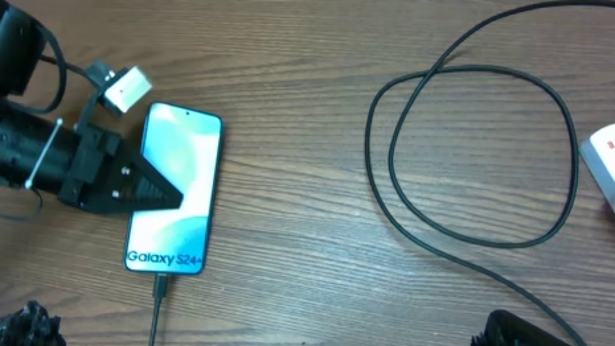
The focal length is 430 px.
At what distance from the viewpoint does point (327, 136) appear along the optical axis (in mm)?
443

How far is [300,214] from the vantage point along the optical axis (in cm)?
42.1

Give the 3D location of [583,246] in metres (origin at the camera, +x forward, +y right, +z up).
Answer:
(0.392, 0.241, -0.064)

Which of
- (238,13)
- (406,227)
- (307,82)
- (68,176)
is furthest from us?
(238,13)

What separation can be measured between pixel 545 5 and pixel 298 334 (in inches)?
16.43

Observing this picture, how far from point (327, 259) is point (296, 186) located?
0.077 metres

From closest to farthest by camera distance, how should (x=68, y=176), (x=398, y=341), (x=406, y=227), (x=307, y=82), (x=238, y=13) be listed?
(x=68, y=176) < (x=398, y=341) < (x=406, y=227) < (x=307, y=82) < (x=238, y=13)

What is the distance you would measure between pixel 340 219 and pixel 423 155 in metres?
0.103

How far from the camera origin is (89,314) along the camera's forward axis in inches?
16.14

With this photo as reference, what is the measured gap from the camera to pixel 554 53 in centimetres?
44.7

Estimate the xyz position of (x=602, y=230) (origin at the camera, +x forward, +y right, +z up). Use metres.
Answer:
(0.394, 0.258, -0.051)

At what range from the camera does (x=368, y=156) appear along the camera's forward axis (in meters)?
0.430

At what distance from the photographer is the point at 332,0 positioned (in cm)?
49.1

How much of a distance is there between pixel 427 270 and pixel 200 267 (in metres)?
0.212

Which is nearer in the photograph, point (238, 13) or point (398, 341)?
point (398, 341)

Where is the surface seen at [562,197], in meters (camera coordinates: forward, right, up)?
(0.405, 0.231, -0.022)

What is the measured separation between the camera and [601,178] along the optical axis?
1.301ft

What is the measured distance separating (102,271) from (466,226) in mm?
358

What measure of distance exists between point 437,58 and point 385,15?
7.6cm

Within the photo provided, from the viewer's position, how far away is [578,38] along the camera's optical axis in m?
0.449

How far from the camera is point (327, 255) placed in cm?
40.8

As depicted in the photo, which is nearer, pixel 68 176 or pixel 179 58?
pixel 68 176

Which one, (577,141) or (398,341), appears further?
(577,141)
